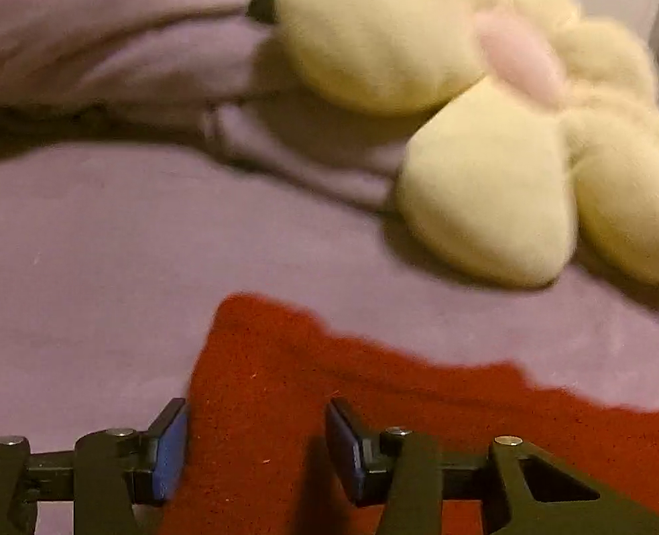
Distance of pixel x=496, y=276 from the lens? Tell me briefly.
Close to 35.6 cm.
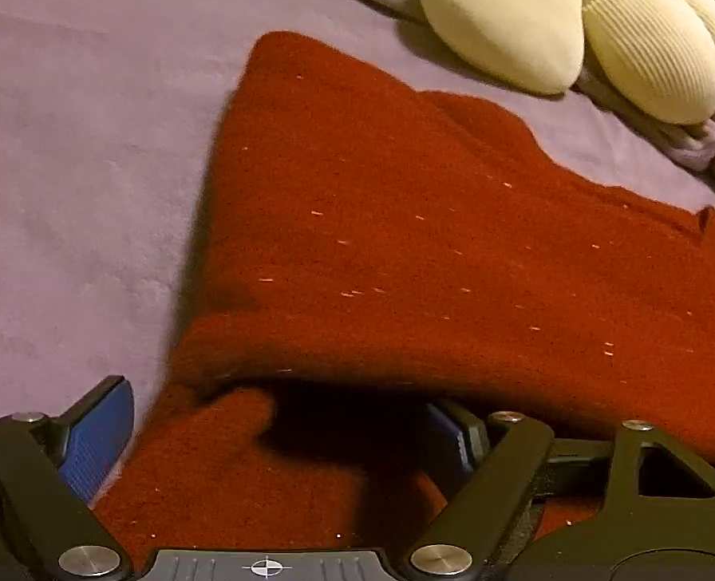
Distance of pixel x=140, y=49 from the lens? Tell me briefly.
Close to 28.5 cm.
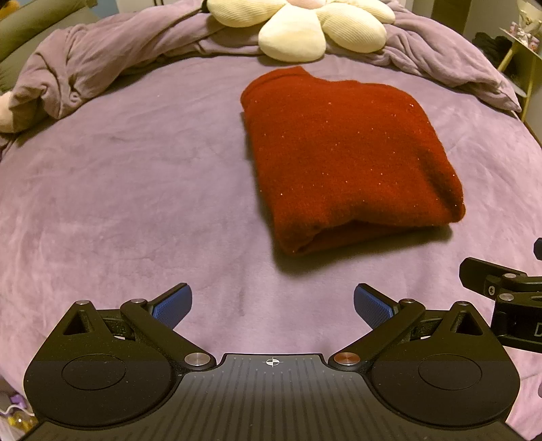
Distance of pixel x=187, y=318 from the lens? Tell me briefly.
Close to 22.6 cm.
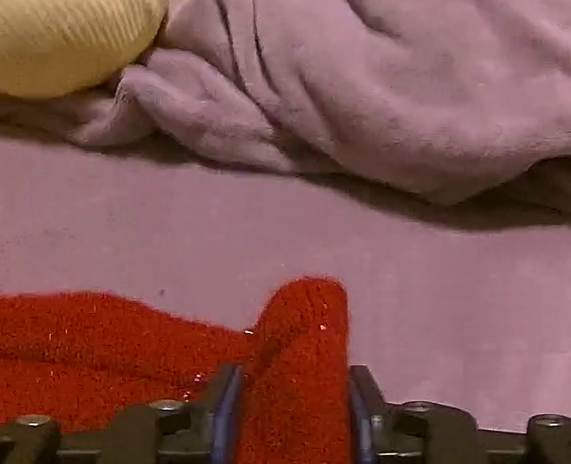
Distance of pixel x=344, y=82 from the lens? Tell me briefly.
Close to 29.5 cm.
